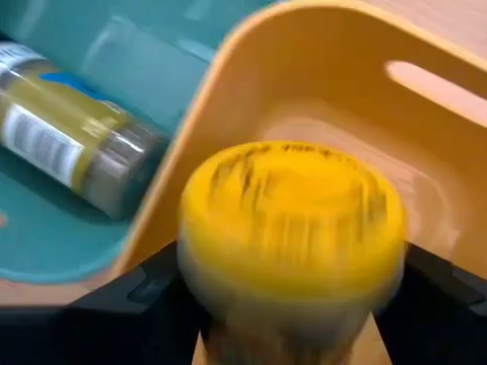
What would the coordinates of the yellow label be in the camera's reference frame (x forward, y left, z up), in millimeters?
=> (137, 85, 23)
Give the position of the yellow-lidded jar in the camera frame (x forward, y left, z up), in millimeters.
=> (69, -7, -11)
